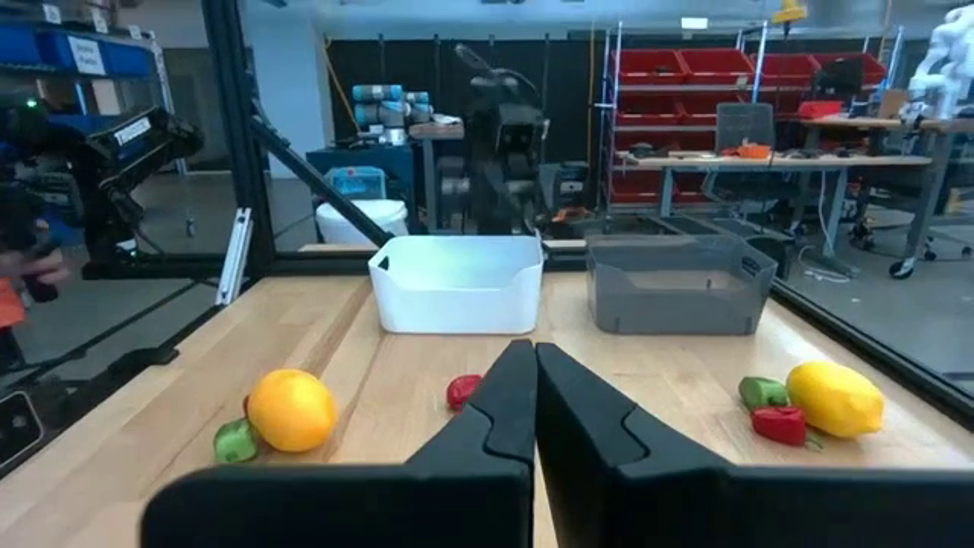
Shifting my gaze from the yellow-orange lemon at (292,413) to the yellow lemon at (837,396) in this shot, do my eyes move right or left?
right
Compared with the right side of the image, does the left side show less or more of the yellow-orange lemon at (292,413)?
more
